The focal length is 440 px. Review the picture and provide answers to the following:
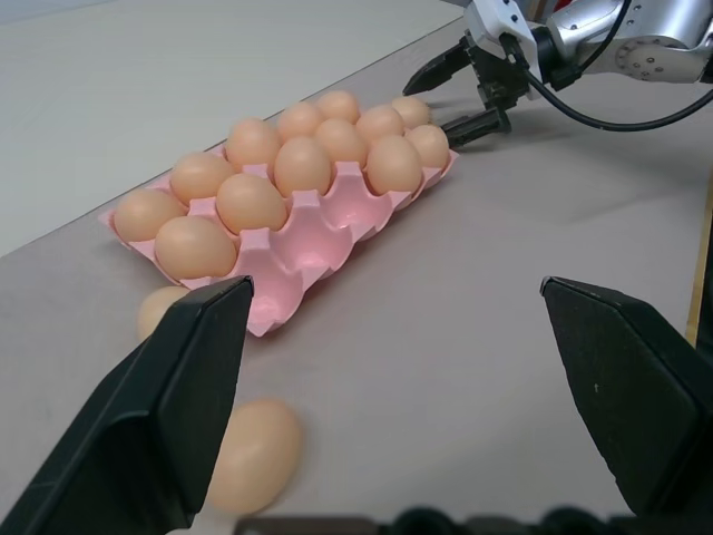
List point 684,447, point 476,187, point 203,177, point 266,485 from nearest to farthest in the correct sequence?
point 684,447 < point 266,485 < point 203,177 < point 476,187

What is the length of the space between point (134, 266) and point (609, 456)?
27.8 cm

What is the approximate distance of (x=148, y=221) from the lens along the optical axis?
0.820 ft

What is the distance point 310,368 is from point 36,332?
155 mm

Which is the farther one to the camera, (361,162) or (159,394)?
(361,162)

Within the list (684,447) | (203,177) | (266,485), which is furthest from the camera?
(203,177)

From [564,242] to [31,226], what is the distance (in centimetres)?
37.7

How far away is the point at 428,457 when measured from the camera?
20.8cm

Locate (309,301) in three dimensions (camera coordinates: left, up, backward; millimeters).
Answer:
(29, -20, -272)

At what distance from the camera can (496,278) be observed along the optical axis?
11.58 inches

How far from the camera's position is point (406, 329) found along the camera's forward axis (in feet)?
0.85

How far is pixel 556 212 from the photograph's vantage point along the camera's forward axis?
1.140 ft

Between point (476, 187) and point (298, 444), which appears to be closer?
point (298, 444)

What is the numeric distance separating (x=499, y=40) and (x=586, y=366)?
326 mm

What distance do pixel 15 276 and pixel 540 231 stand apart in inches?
14.07

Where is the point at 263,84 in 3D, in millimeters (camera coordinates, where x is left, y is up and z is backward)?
(98, 195, -459)

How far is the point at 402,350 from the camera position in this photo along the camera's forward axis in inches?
9.82

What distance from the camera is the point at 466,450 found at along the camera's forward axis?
8.32 inches

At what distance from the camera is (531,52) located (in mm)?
347

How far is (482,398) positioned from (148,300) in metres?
0.18

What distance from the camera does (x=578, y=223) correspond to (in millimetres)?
341

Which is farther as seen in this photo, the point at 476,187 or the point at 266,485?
the point at 476,187

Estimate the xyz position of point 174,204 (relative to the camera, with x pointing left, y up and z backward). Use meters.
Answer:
(0.111, 0.039, -0.265)
